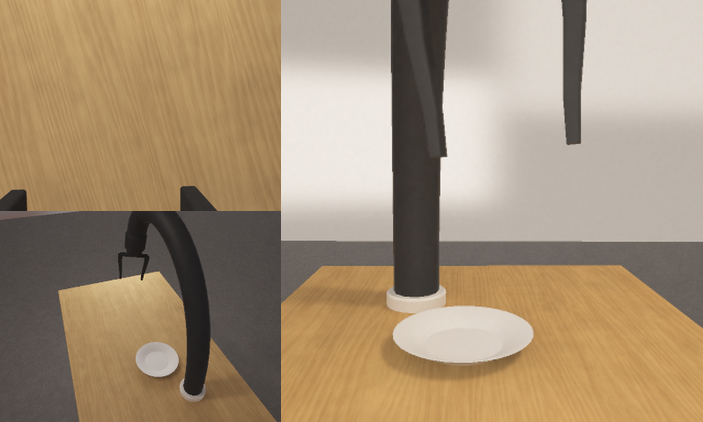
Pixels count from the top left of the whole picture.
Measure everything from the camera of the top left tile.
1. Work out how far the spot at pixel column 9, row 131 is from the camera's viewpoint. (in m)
0.410 m.
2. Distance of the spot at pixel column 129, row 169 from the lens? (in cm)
40.2 cm.
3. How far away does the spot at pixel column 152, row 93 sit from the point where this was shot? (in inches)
15.7 in.
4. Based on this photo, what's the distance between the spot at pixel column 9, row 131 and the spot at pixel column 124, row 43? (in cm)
18.8 cm.
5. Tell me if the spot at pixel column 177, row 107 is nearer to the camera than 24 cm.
No.
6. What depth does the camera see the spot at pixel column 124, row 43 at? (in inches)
15.7 in.
